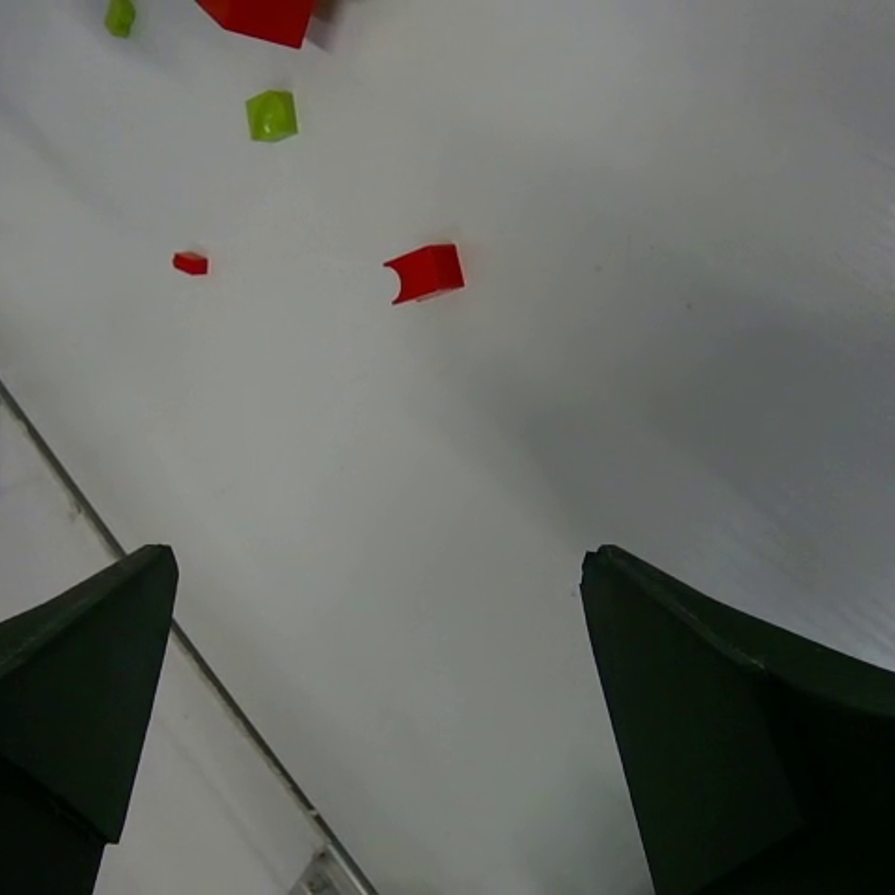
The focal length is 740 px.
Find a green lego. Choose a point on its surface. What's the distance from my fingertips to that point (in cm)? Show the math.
Where the fingertips would meet: pixel (376, 563), depth: about 14.9 cm
Green lego: pixel (271, 110), depth: about 29.9 cm
Forward = object depth - fingertip depth = 29.9 - 14.9 = 15.0 cm
Right of the fingertips: about -4.6 cm
Down from the fingertips: about -16.3 cm
Total distance = sqrt(forward^2 + right^2 + down^2) = sqrt(15.0^2 + (-4.6)^2 + (-16.3)^2) = 22.6 cm
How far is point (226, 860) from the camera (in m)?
0.491
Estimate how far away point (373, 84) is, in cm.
27.2
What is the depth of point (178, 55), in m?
0.342
